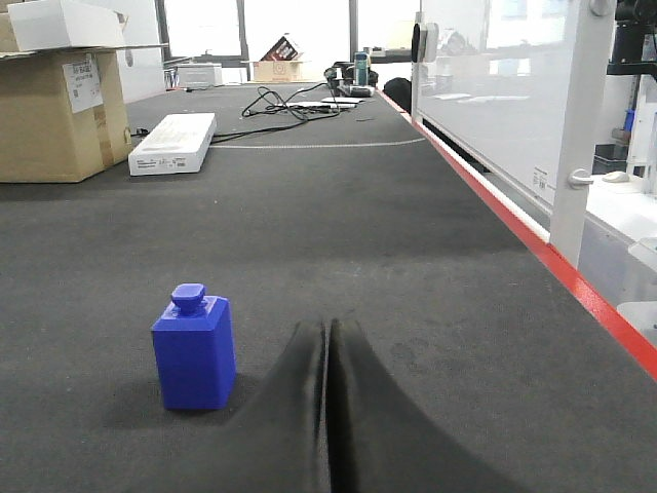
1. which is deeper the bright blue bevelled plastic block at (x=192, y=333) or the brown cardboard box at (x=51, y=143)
brown cardboard box
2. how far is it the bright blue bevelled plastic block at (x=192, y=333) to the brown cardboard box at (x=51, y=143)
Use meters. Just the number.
0.784
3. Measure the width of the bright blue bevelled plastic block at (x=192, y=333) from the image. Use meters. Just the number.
0.057
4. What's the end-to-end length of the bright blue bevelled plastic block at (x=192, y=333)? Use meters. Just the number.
0.092
